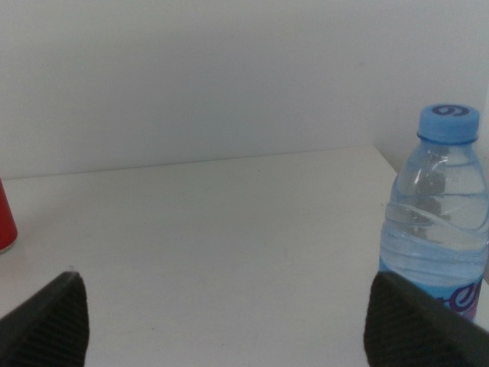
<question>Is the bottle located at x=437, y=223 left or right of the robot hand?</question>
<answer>right</answer>
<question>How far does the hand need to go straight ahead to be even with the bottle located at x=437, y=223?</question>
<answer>approx. 144mm</answer>
